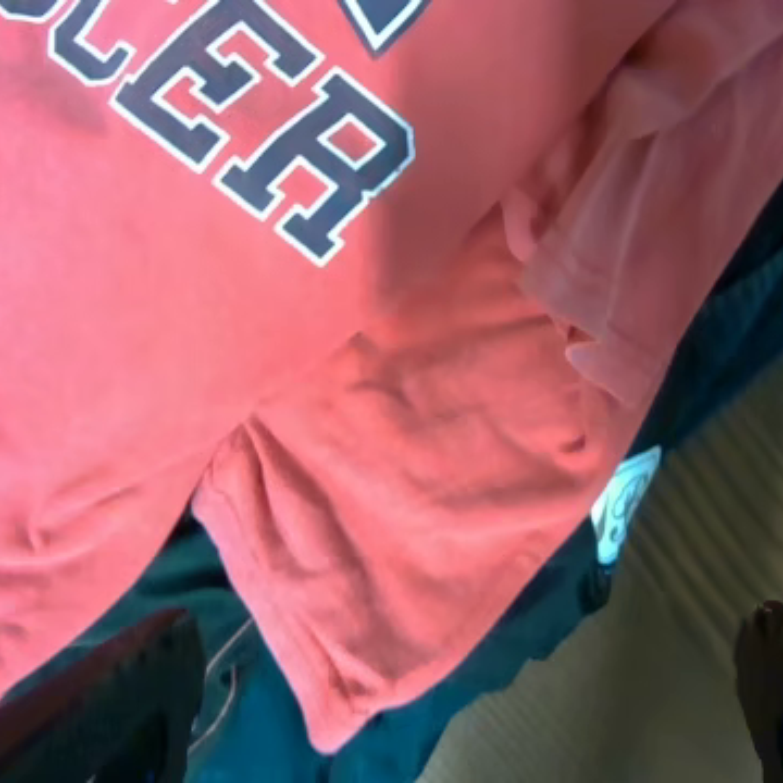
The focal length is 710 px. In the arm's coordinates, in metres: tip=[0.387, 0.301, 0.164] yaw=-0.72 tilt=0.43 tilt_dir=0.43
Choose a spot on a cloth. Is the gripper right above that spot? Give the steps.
Cloth: at (403, 481)
Going straight down, the gripper lands at: (394, 475)
Gap right in the picture ≈ 0.003 m
Gap up in the picture ≈ -0.002 m
Picture right, in the arm's axes = (cos(yaw), sin(yaw)) = (cos(-0.72), sin(-0.72)) = (0.752, -0.659)
Picture up, in the arm's axes = (-sin(yaw), cos(yaw)) = (0.659, 0.752)
Move = gap right × picture right + gap up × picture up = 0.003 × (0.752, -0.659) + (-0.002) × (0.659, 0.752) = (0.001, -0.003) m
Goal = tip + move = (0.387, 0.301) + (0.001, -0.003) = (0.388, 0.298) m
Distance to move = √(0.001² + (-0.003)²) = 0.003 m
Lined up (within 0.02 m)? 0.003 < 0.02, so yes
